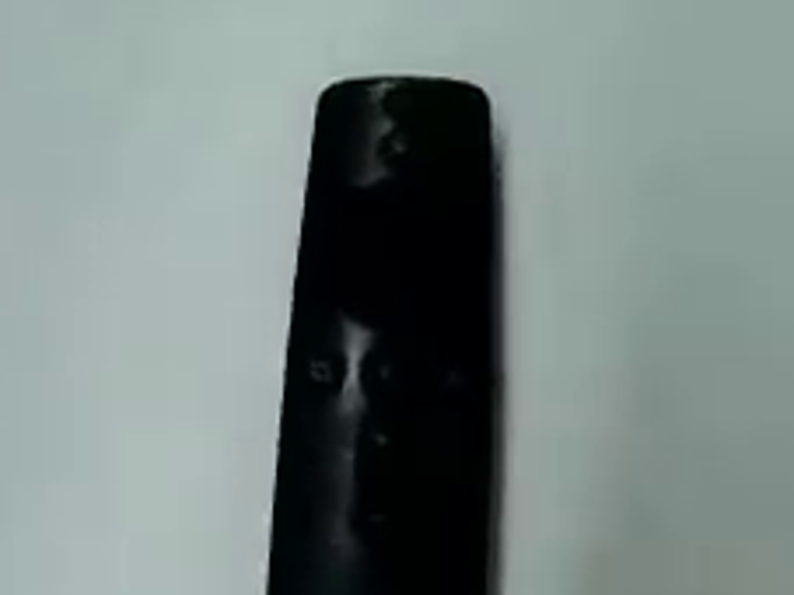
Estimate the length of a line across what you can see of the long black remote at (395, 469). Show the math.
Real size ≈ 3.6 cm
Edge pixels: (277, 460), (493, 477)
Size in the image = √((493 - 277)² + (477 - 460)²) = 217 px
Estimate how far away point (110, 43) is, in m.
0.179
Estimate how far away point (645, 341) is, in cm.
14.5
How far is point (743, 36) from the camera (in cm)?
16.8
